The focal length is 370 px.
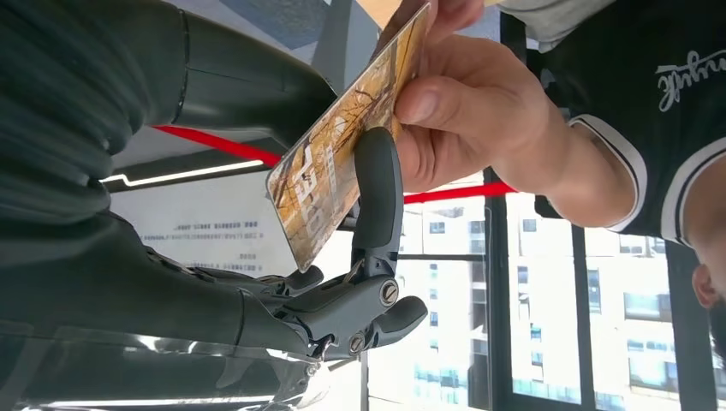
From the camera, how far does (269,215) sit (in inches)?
136.47

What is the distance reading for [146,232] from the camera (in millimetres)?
4389
